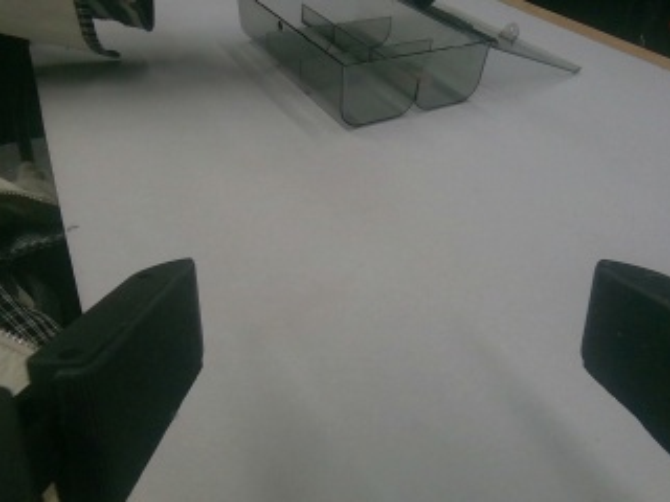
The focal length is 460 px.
Distance from camera: which is greater, point column 639, row 427 or point column 394, row 247?
a: point column 394, row 247 b: point column 639, row 427
Answer: a
how far is point column 507, row 109 from point column 474, row 316 in real life
a: 21 cm b: 12 cm
Answer: a
What is the distance between the camera and point column 557, row 350?
a: 19 cm b: 4 cm c: 9 cm
Answer: a
Point column 639, row 427 and point column 394, row 247: distance?
a: 6 cm b: 12 cm c: 44 cm d: 23 cm
Answer: b
Depth reading at point column 252, row 134?
a: 56 cm b: 30 cm c: 105 cm
Answer: b
Looking at this photo, is point column 648, row 344 farther from the camera than point column 474, row 316?
a: No b: Yes
Answer: a
